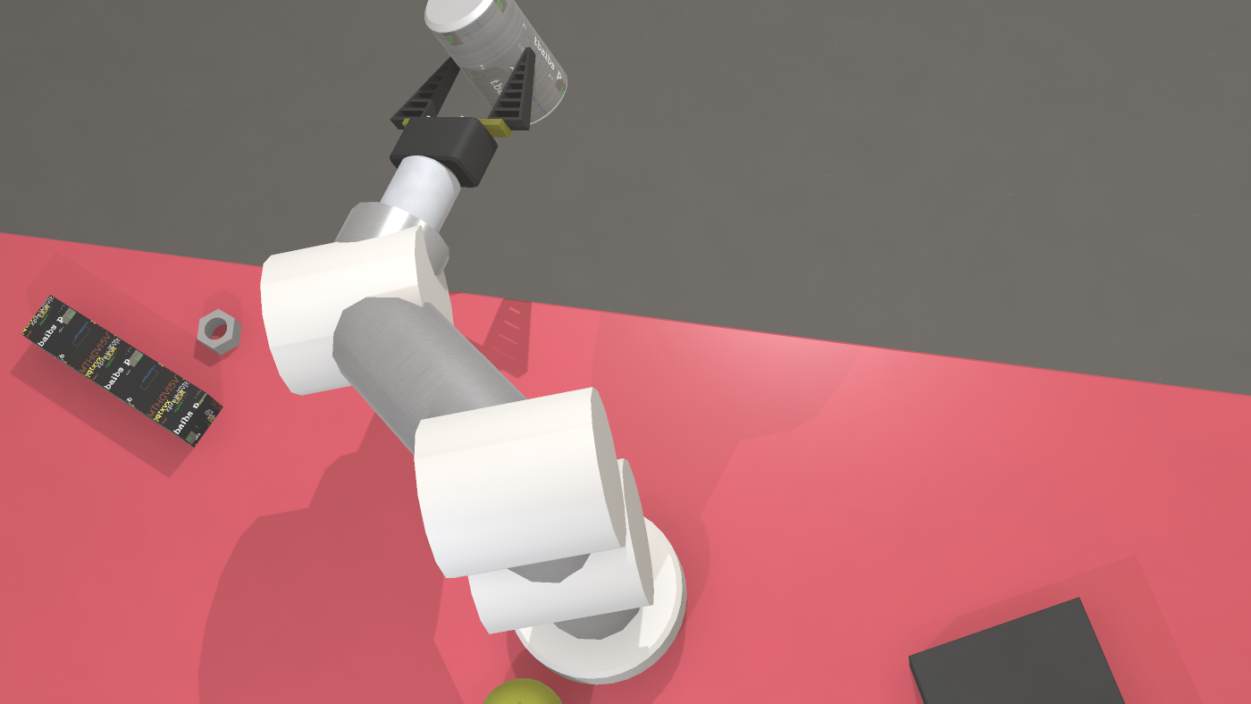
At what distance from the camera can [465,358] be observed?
1.148m

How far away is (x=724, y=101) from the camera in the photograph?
7.706 ft

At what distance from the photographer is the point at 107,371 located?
1458mm

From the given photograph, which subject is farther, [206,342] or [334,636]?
[206,342]

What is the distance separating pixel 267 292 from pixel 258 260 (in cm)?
119.5

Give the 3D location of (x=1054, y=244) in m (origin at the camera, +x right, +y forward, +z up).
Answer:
(0.553, 2.198, 0.139)

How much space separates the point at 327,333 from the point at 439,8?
284mm

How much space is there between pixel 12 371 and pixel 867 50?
1278 millimetres

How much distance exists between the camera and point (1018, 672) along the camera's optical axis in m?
1.246

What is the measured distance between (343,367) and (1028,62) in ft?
4.520

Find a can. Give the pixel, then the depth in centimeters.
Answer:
(496, 48), 132.0 centimeters

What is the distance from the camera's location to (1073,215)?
220.8 cm

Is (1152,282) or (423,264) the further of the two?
(1152,282)

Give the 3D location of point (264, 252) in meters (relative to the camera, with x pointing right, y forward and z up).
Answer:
(-0.505, 2.383, 0.139)

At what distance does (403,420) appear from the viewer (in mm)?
1140

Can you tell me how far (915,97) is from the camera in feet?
7.558

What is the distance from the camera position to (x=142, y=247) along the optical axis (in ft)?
7.930
